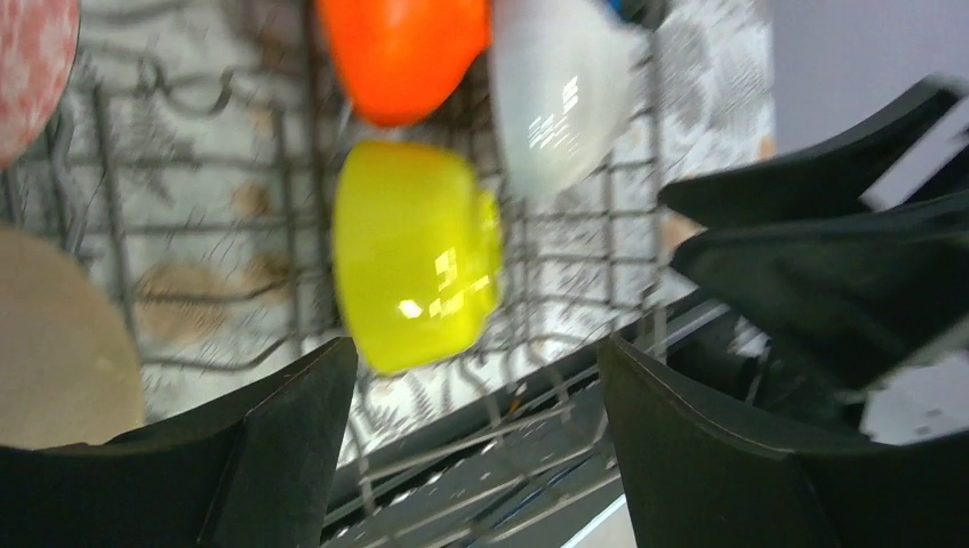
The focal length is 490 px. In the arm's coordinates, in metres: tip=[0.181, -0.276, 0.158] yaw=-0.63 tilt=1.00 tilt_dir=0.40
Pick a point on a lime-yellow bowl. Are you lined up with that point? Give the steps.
Lime-yellow bowl: pixel (415, 214)
Going straight down, the gripper lands at: (392, 319)
Error right in the picture ≈ 0.007 m
Error up in the picture ≈ 0.041 m
Picture right, in the arm's axes = (cos(yaw), sin(yaw)) = (cos(-0.63), sin(-0.63)) = (0.808, -0.589)
Picture up, in the arm's axes = (-sin(yaw), cos(yaw)) = (0.589, 0.808)
Move = error right * picture right + error up * picture up = 0.007 * (0.808, -0.589) + 0.041 * (0.589, 0.808) = (0.030, 0.029) m
New position = tip + move = (0.181, -0.276) + (0.030, 0.029) = (0.211, -0.247) m
Length of the move = sqrt(0.030^2 + 0.029^2) = 0.042 m
Lined up (within 0.02 m)? 0.042 >= 0.02, so no
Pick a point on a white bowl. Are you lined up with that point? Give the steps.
White bowl: pixel (560, 62)
Going straight down, the gripper lands at: (392, 319)
Error right in the picture ≈ 0.079 m
Error up in the picture ≈ 0.112 m
Picture right, in the arm's axes = (cos(yaw), sin(yaw)) = (cos(-0.63), sin(-0.63)) = (0.808, -0.589)
Picture up, in the arm's axes = (-sin(yaw), cos(yaw)) = (0.589, 0.808)
Move = error right * picture right + error up * picture up = 0.079 * (0.808, -0.589) + 0.112 * (0.589, 0.808) = (0.130, 0.044) m
New position = tip + move = (0.181, -0.276) + (0.130, 0.044) = (0.311, -0.232) m
Length of the move = sqrt(0.130^2 + 0.044^2) = 0.137 m
Lined up (within 0.02 m)? 0.137 >= 0.02, so no
